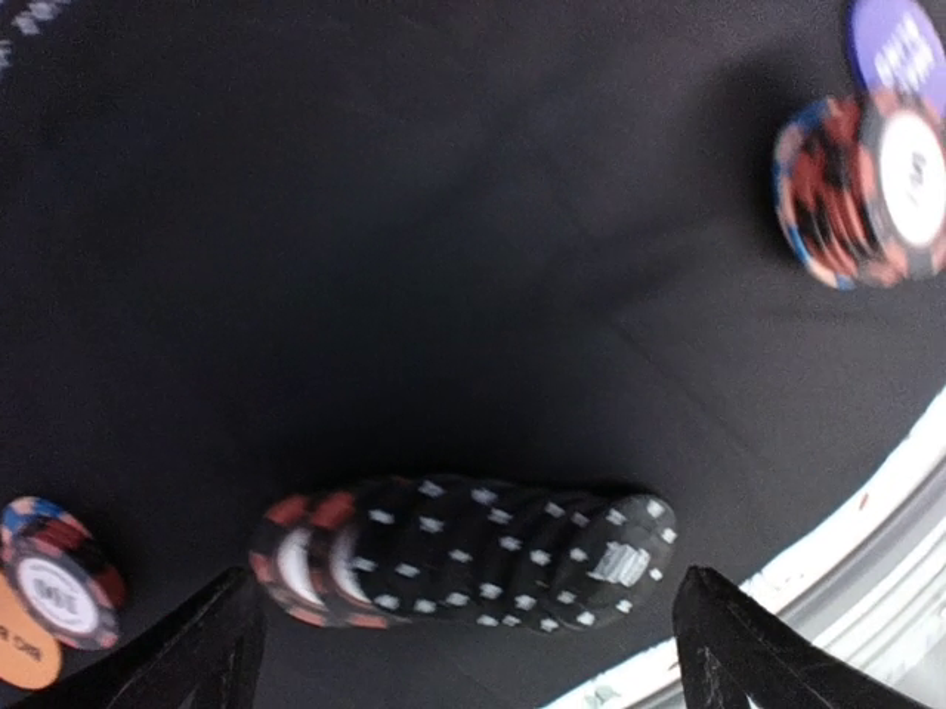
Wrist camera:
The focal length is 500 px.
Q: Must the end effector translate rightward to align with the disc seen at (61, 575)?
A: Nope.
